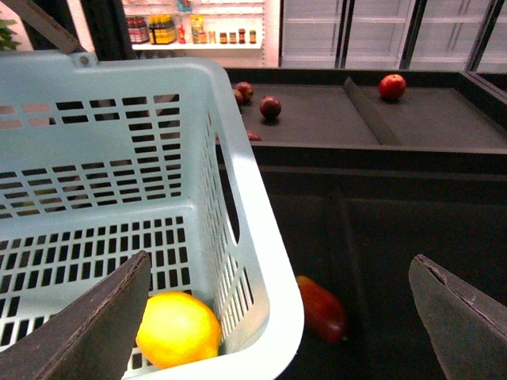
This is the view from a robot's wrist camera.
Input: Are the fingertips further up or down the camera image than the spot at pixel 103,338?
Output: Up.
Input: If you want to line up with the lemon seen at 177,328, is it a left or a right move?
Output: Left.
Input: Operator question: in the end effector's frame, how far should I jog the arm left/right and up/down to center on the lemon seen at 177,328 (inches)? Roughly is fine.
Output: 3 in left, 6 in down.
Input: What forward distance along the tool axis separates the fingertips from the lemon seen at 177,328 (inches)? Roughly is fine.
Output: 4 in.
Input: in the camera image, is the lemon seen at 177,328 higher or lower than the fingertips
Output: Lower.
